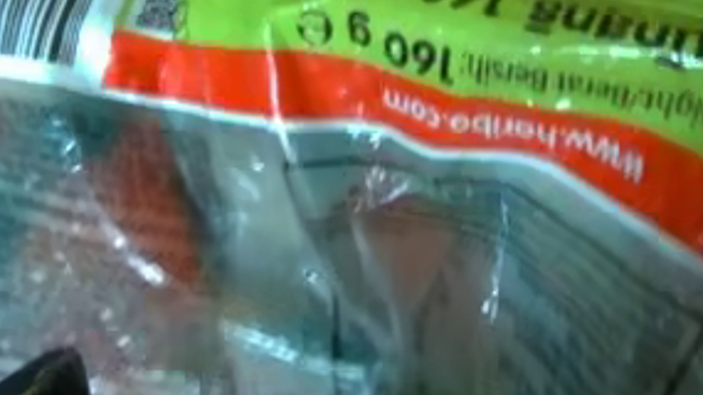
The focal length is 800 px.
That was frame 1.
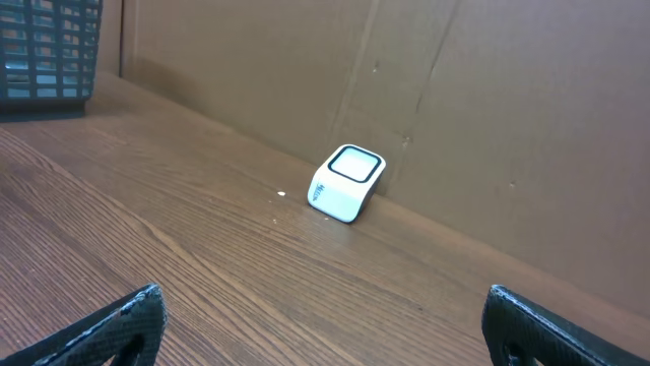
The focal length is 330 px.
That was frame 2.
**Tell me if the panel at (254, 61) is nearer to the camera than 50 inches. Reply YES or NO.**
YES.

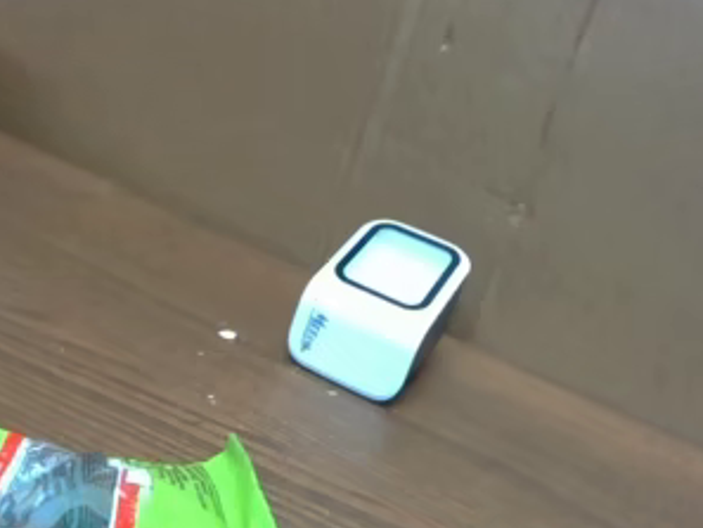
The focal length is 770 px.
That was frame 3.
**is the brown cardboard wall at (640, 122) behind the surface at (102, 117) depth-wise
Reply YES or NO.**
NO.

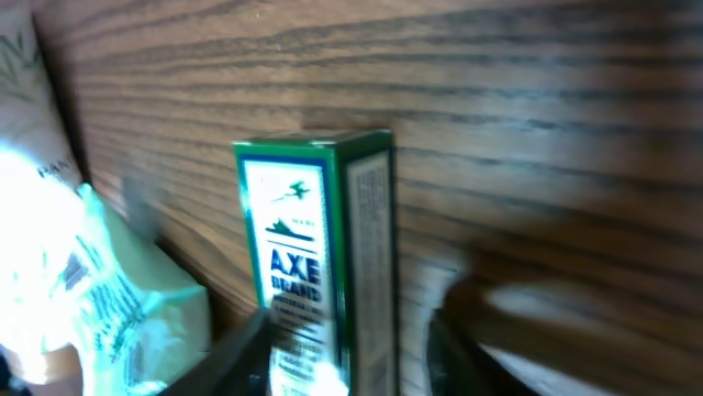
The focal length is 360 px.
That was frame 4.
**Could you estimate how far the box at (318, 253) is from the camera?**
Approx. 3.2 inches.

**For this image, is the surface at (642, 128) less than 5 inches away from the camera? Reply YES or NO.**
YES.

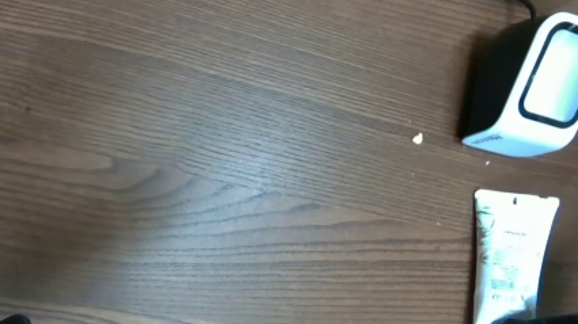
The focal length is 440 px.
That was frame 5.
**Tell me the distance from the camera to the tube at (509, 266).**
Approx. 18.6 inches.

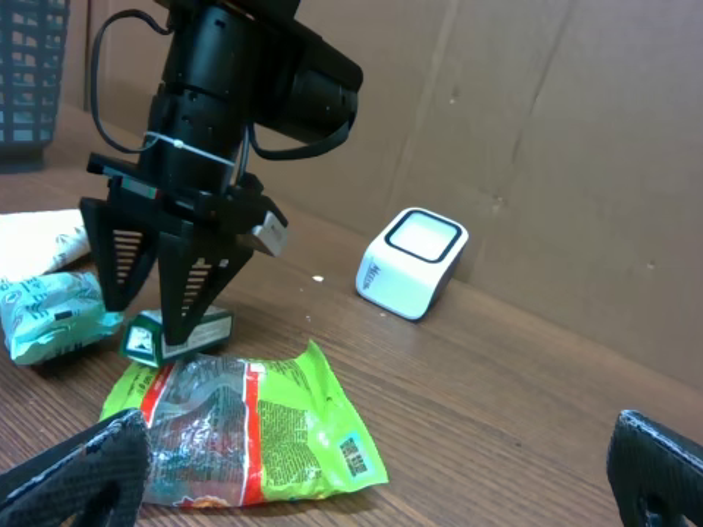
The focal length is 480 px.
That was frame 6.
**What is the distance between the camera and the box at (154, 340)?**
Approx. 12.3 inches.

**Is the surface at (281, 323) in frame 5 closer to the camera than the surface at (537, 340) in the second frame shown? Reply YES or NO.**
NO.

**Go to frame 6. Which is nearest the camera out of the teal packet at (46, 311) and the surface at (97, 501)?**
The surface at (97, 501).

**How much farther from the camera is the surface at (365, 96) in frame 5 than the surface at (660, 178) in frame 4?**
14.4 inches.

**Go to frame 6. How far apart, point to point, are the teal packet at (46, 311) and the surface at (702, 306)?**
Approx. 24.8 inches.

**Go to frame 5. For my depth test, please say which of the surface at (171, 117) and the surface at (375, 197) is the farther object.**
The surface at (375, 197).

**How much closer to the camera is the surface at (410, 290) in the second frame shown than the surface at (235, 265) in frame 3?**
10.2 inches.

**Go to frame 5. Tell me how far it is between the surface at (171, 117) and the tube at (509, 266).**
Approx. 14.8 inches.

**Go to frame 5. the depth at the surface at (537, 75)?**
Approx. 15.9 inches.

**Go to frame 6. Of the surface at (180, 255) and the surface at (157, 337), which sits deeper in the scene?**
The surface at (157, 337).

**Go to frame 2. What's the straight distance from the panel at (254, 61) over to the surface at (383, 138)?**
Approx. 13.4 inches.

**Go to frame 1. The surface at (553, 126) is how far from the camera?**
Approx. 3.2 inches.

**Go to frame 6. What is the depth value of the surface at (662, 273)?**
Approx. 20.8 inches.

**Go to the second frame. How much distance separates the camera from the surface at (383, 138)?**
Approx. 25.1 inches.

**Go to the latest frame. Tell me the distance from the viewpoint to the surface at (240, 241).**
Approx. 12.1 inches.

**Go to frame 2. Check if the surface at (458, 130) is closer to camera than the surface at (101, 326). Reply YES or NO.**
NO.

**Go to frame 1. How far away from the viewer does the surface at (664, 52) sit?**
Approx. 3.1 inches.

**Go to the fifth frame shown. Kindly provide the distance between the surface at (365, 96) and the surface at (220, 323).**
Approx. 9.8 inches.

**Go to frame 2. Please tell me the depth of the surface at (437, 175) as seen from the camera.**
Approx. 23.8 inches.

